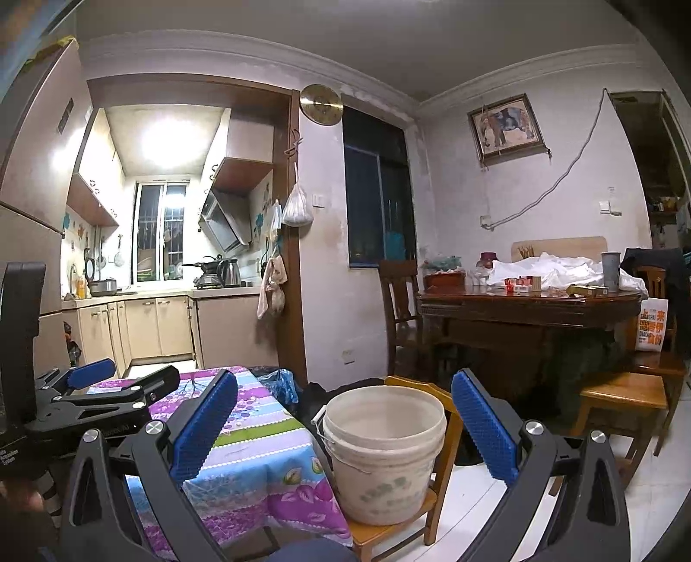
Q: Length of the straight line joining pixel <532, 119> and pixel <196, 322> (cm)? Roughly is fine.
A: 277 cm
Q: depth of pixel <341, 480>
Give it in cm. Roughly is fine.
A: 41 cm
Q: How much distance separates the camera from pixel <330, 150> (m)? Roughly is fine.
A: 1.60 m
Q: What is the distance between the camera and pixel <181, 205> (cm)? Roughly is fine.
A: 292 cm
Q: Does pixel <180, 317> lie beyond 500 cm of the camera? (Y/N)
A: N
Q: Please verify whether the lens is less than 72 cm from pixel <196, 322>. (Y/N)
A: N
